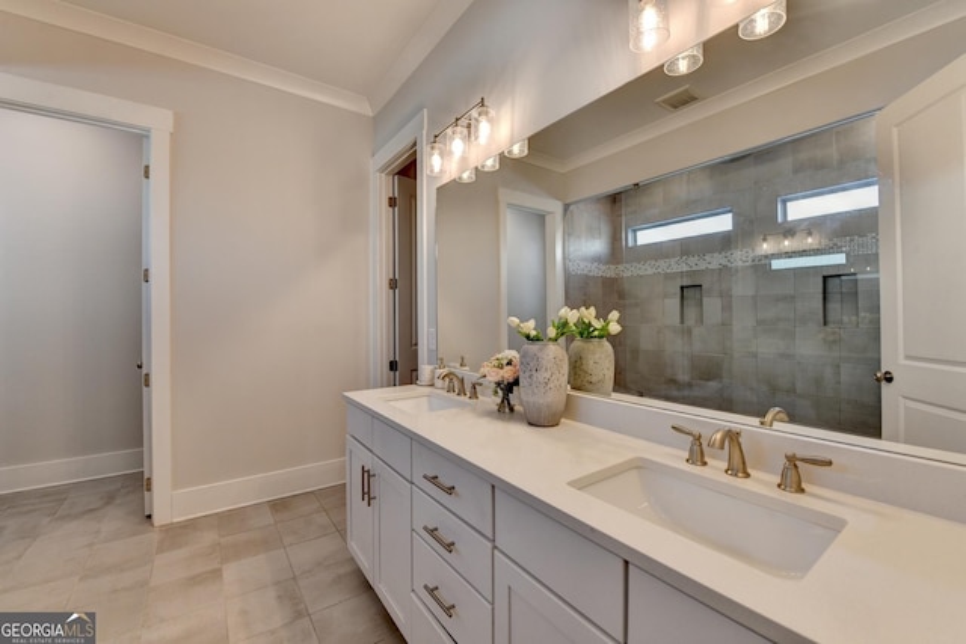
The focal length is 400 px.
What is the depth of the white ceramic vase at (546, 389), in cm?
133.0
